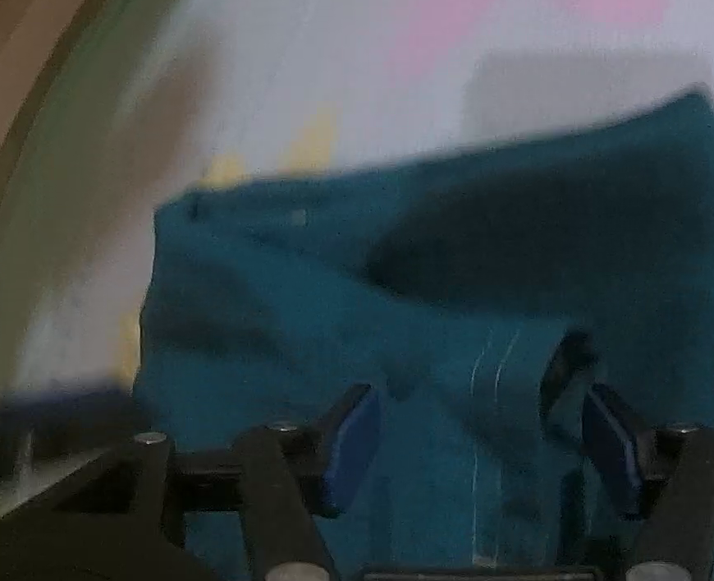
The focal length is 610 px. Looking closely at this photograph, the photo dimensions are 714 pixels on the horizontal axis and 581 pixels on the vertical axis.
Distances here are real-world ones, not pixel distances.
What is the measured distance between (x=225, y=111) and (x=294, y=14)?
9.0 centimetres

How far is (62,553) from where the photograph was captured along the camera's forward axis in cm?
6.3

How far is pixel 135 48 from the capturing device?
26.89 inches

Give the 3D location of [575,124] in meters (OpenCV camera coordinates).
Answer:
(0.086, -0.067, 0.227)

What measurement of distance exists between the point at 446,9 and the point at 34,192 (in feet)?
2.152

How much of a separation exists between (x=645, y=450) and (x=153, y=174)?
465 mm

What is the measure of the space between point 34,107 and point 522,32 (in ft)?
2.473

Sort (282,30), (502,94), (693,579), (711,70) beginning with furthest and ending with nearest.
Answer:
1. (282,30)
2. (502,94)
3. (711,70)
4. (693,579)

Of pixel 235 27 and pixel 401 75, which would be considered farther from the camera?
pixel 235 27

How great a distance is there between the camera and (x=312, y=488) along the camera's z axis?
0.097 meters

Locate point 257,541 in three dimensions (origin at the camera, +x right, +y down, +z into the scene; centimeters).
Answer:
(-1.3, 2.9, 6.8)

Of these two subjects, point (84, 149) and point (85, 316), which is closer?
point (85, 316)

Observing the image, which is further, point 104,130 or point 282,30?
point 104,130

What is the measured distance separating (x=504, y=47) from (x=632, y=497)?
241 millimetres

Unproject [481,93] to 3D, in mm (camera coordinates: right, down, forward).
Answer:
(56, -92, 270)

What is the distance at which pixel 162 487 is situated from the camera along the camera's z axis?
0.268 feet

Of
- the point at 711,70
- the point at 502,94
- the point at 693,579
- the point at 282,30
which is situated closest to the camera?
the point at 693,579

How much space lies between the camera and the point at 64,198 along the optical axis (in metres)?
0.639

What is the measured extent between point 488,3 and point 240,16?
0.949 feet

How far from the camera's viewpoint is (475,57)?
0.283 metres

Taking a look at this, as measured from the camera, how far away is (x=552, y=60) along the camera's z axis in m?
0.248

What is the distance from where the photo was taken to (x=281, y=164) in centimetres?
35.2

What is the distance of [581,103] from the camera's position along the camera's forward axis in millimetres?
229
